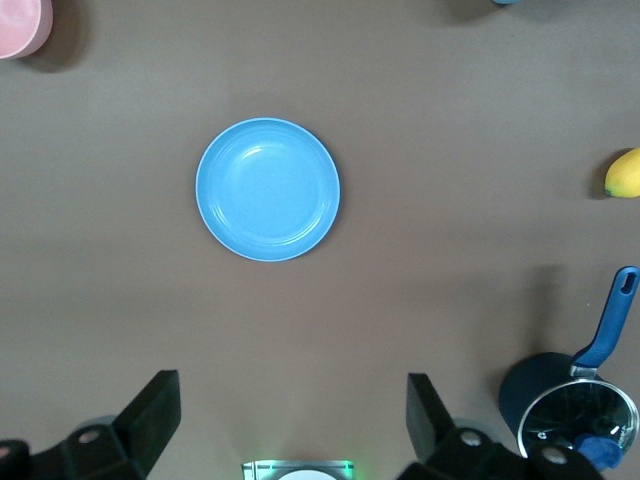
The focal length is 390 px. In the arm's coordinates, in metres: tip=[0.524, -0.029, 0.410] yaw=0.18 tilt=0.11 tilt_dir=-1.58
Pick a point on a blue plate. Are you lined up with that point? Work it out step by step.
Blue plate: at (268, 189)
Where the gripper would land: (317, 220)
Offset right in the image ≈ -0.069 m
Offset up in the image ≈ 0.045 m
Image right, in the arm's axes = (cos(yaw), sin(yaw)) = (cos(0.18), sin(0.18)) = (0.984, 0.179)
Image up, in the arm's axes = (-sin(yaw), cos(yaw)) = (-0.179, 0.984)
Move = offset right × image right + offset up × image up = -0.069 × (0.984, 0.179) + 0.045 × (-0.179, 0.984) = (-0.076, 0.032) m
New position = tip + move = (0.524, -0.029) + (-0.076, 0.032) = (0.448, 0.003) m
Length of the move = √((-0.076)² + 0.032²) = 0.082 m
Lined up (within 0.02 m)? 0.082 ≥ 0.02, so no
